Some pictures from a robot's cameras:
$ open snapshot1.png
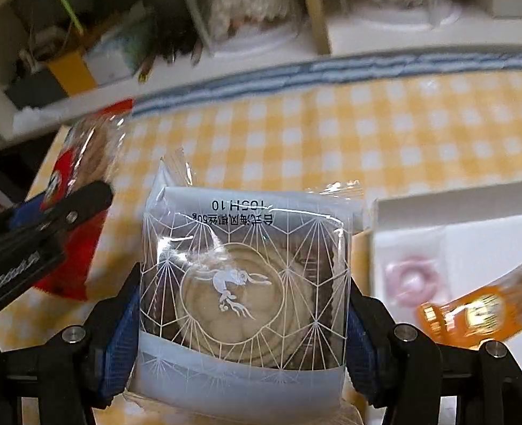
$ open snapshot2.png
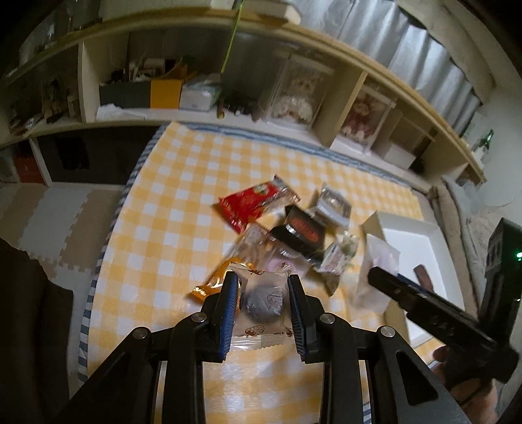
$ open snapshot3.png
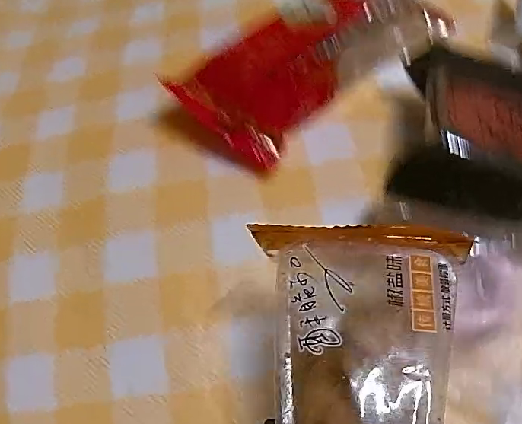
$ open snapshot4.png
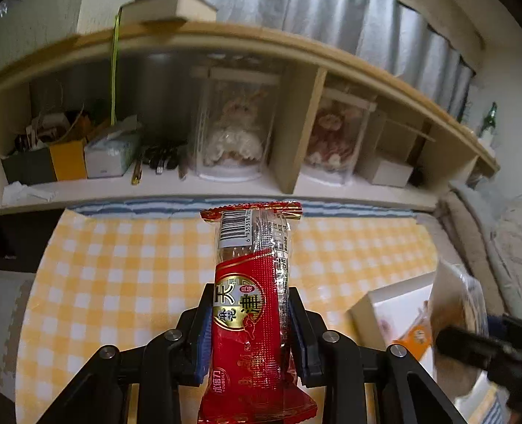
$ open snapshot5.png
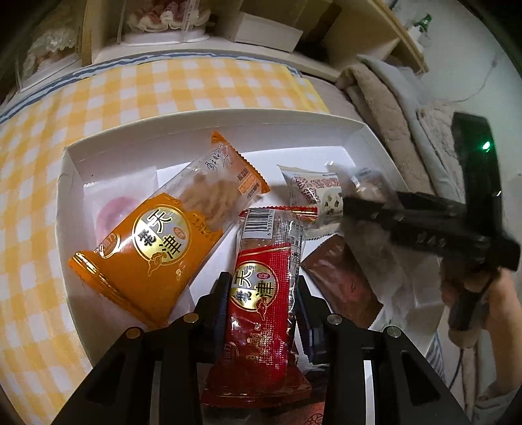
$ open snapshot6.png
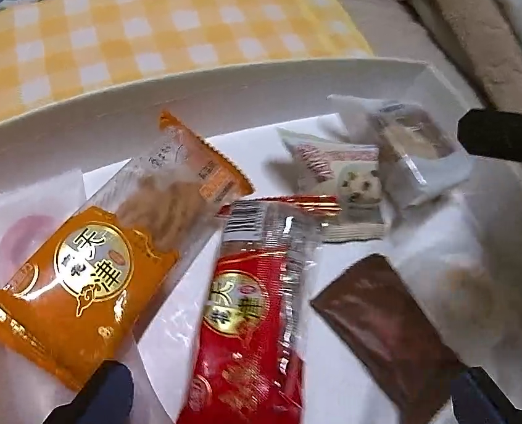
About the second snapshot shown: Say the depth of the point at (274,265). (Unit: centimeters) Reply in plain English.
Somewhere near 27.1 cm.

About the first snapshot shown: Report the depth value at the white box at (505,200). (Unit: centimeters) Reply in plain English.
Estimated at 21.1 cm.

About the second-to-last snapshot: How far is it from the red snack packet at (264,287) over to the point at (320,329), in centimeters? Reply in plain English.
That's roughly 3.4 cm.

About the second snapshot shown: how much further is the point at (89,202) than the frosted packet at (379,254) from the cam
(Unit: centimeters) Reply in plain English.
Close to 28.2 cm.

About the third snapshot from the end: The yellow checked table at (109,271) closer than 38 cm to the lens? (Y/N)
Y

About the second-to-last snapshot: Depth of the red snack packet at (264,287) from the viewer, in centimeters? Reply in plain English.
About 9.5 cm from the camera.

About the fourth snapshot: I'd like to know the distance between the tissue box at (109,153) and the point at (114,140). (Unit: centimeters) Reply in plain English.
Around 5.0 cm, point to point.

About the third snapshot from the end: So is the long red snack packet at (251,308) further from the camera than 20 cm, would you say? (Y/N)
N

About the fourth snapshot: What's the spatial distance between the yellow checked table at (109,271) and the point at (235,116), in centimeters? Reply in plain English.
Somewhere around 28.7 cm.

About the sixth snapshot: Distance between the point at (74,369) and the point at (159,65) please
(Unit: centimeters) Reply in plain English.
Approximately 15.3 cm.

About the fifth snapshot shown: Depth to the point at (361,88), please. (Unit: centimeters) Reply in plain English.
Approximately 36.7 cm.

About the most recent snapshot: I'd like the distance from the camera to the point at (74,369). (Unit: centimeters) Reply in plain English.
It's about 11.6 cm away.

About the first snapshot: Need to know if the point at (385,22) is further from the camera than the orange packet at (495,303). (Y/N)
Y

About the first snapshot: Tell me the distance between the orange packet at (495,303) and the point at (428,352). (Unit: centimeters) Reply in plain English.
The distance is about 16.2 cm.

